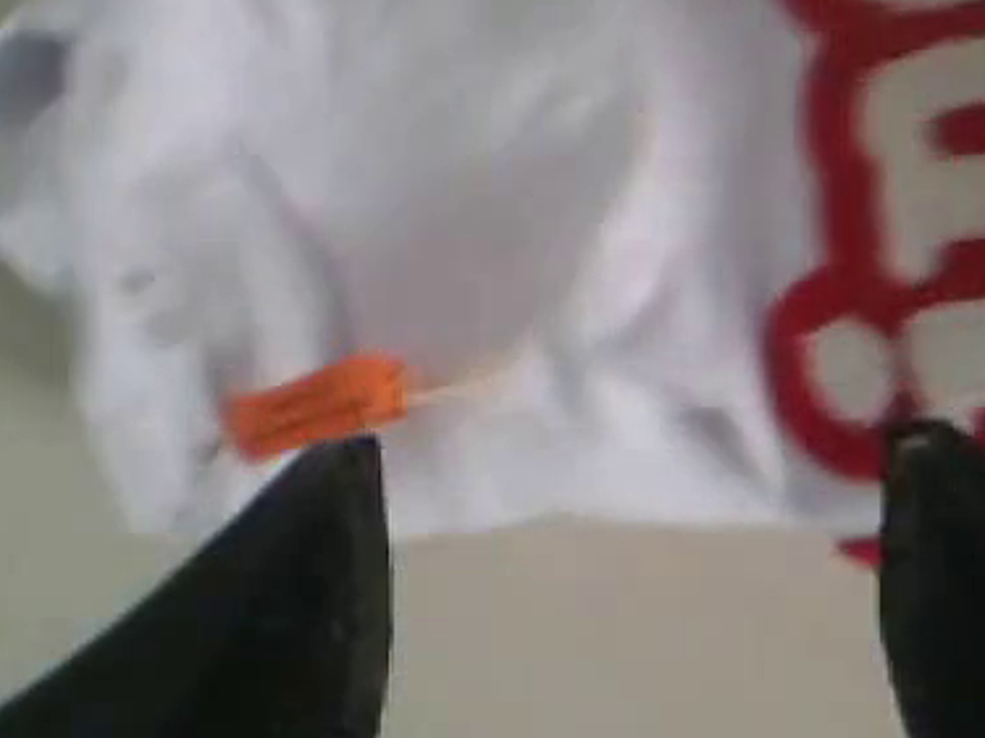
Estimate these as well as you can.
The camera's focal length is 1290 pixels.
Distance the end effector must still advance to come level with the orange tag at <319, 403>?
11.2 cm

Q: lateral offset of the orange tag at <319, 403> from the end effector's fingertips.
left 5.7 cm

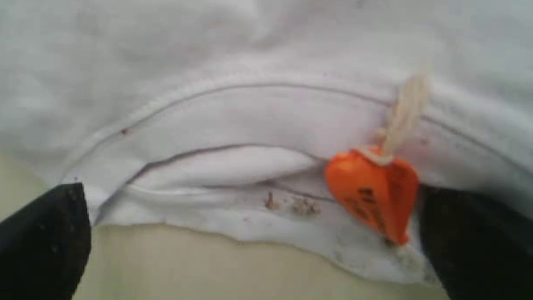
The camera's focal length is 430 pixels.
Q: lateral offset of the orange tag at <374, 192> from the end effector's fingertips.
right 2.9 cm

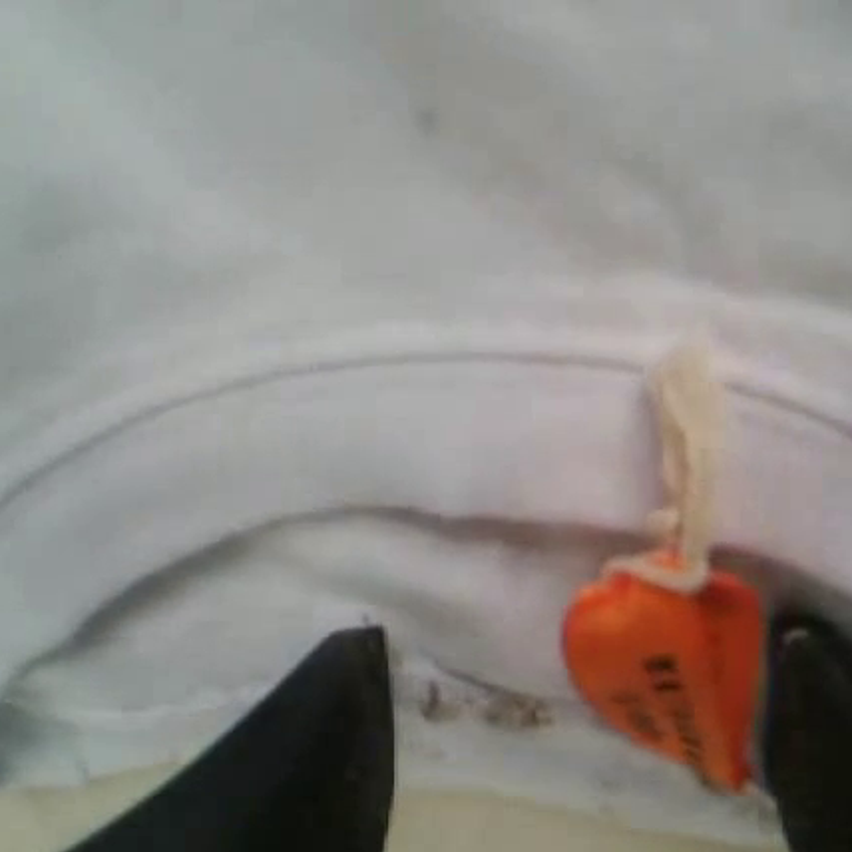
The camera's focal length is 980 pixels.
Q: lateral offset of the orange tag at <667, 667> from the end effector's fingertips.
right 1.0 cm

